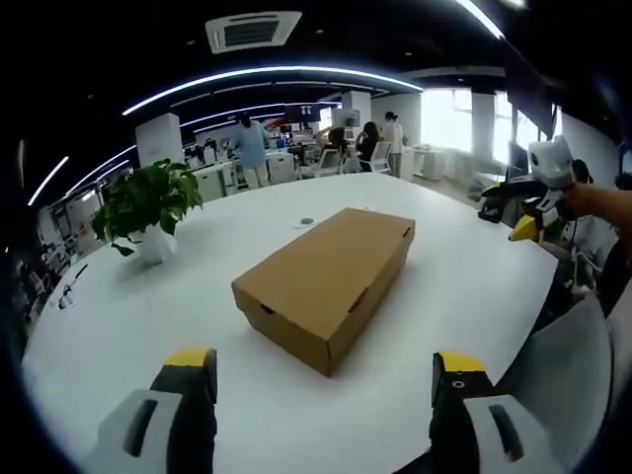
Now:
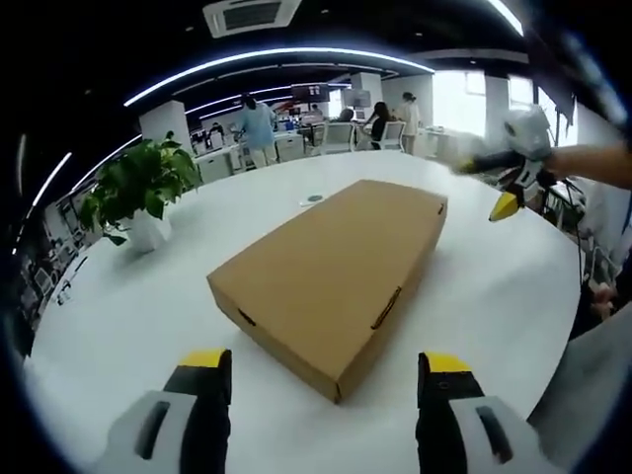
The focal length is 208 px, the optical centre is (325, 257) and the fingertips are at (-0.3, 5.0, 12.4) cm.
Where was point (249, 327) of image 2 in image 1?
[264, 318]
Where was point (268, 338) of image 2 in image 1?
[280, 322]
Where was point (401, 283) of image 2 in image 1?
[369, 284]
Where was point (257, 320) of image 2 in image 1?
[276, 309]
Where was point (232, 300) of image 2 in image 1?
[256, 298]
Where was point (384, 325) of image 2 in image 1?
[357, 311]
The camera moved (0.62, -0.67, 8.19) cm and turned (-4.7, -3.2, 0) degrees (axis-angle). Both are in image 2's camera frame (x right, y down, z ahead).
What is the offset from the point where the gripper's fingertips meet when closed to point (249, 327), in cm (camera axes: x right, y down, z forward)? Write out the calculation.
In image 1: (264, 318)
Lens distortion: too large to triangulate
Depth by eye ≈ 15.3 cm
Right of the camera ≈ -6.2 cm
Down from the camera ≈ 5.6 cm
From the fingertips = (right, down, depth) - fingertips = (-6.2, 5.6, 15.3) - (-0.3, 5.0, 12.4) = (-5.9, 0.6, 2.9) cm
Would the fingertips close on that exact spot? no
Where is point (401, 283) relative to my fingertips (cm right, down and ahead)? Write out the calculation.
In image 1: (369, 284)
Lens distortion: too large to triangulate
Depth by eye ≈ 14.1 cm
Right of the camera ≈ 5.4 cm
Down from the camera ≈ 1.9 cm
From the fingertips = (right, down, depth) - fingertips = (5.4, 1.9, 14.1) - (-0.3, 5.0, 12.4) = (5.7, -3.1, 1.7) cm
Would the fingertips close on that exact spot? no
